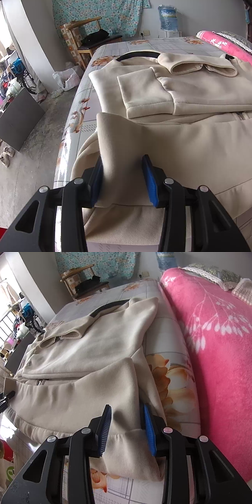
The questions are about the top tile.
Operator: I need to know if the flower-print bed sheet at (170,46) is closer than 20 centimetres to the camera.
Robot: no
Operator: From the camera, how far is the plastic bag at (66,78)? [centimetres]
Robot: about 121.9 centimetres
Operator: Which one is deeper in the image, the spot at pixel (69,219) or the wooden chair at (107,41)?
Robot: the wooden chair at (107,41)
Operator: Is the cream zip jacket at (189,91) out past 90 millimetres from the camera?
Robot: yes
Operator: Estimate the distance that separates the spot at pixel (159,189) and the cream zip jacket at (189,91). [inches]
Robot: about 6.2 inches
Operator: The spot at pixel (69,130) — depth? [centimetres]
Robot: about 18.9 centimetres
